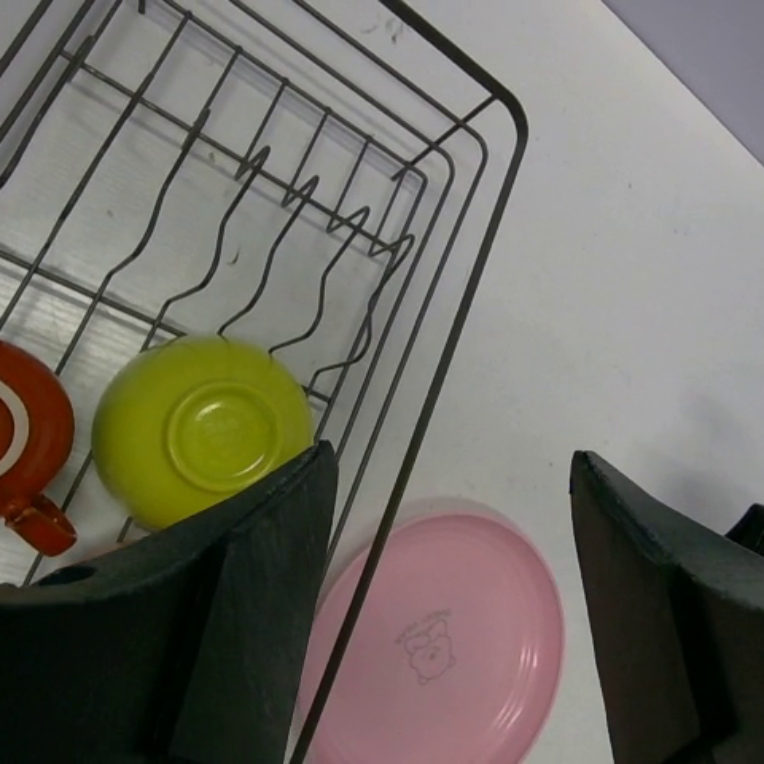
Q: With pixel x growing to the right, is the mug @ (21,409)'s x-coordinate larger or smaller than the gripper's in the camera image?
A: smaller
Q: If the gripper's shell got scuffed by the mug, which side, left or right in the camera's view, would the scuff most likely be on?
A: left
